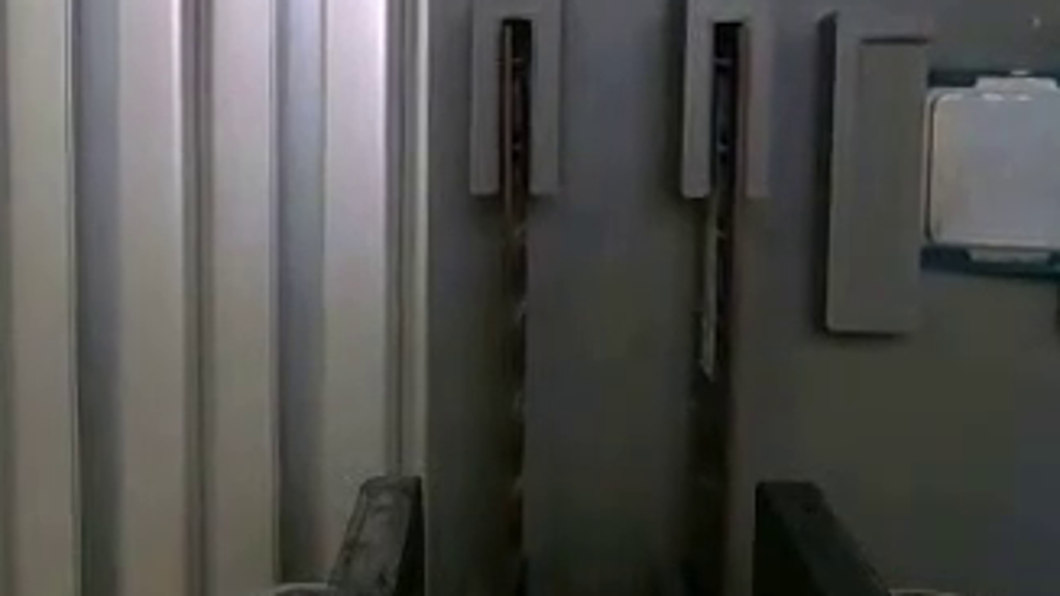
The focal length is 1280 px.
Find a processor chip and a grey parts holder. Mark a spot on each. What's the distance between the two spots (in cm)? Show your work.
Processor chip: pixel (1025, 144), depth ≈ 22.8 cm
Grey parts holder: pixel (1055, 451), depth ≈ 24.1 cm
Difference across the image ≈ 5.9 cm
Depth difference = 24.1 − 22.8 = 1.3 cm
Total distance = √(difference across the image² + depth difference²) = √(5.9² + 1.3²) = 6.0 cm
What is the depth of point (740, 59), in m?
0.217
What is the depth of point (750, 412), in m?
0.240
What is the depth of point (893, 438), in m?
0.241
